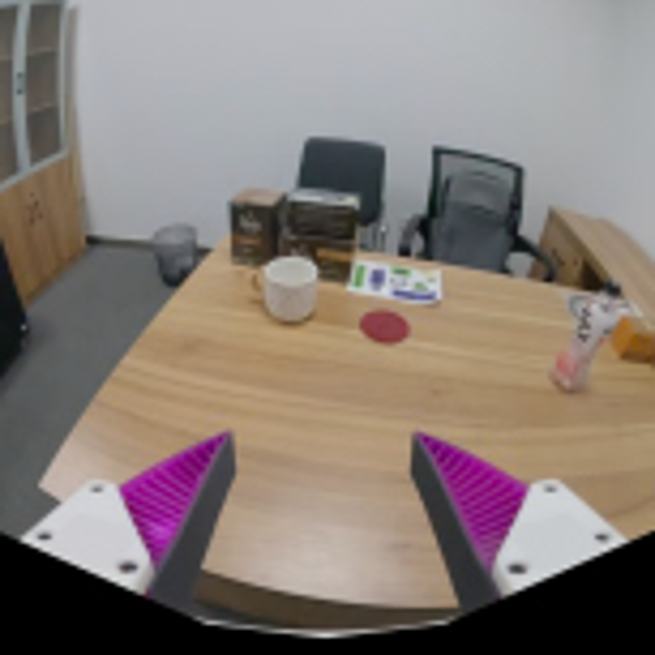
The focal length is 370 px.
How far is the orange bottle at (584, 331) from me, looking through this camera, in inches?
19.4 in

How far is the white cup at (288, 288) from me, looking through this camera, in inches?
23.5 in

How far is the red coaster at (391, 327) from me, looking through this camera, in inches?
26.2 in

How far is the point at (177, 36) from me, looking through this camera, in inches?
55.8 in

